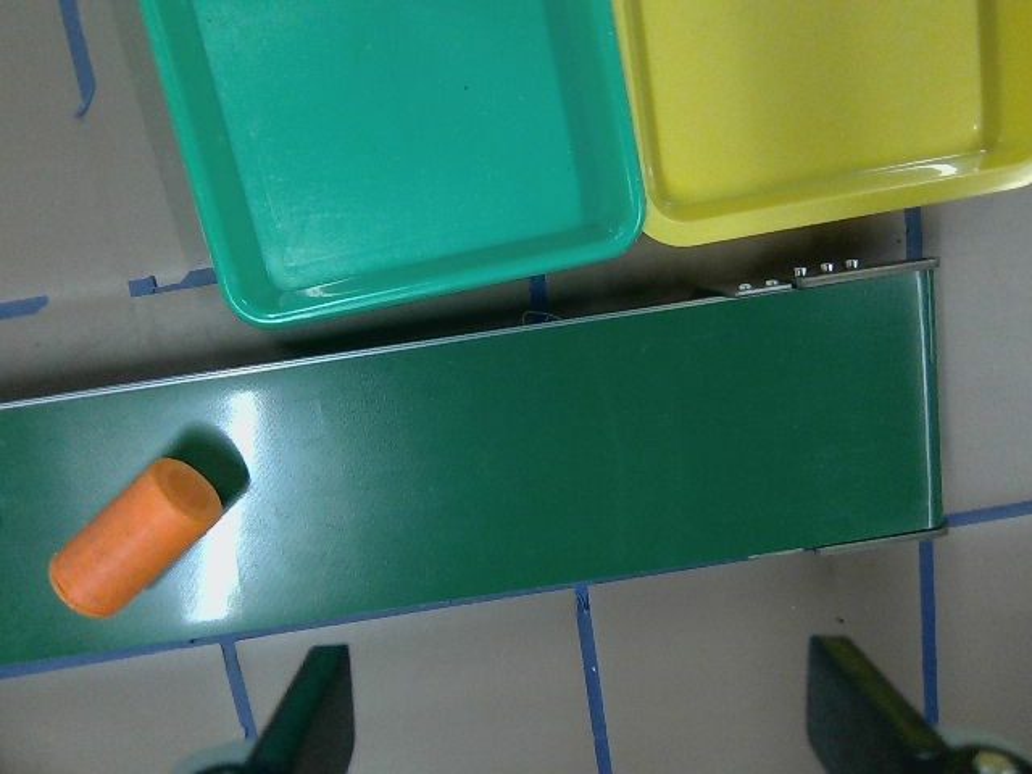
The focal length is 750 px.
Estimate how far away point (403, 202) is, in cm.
44.9
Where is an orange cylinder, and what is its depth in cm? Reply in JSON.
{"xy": [170, 507], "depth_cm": 39.1}
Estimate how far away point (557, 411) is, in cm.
41.1
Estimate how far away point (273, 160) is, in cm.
44.4
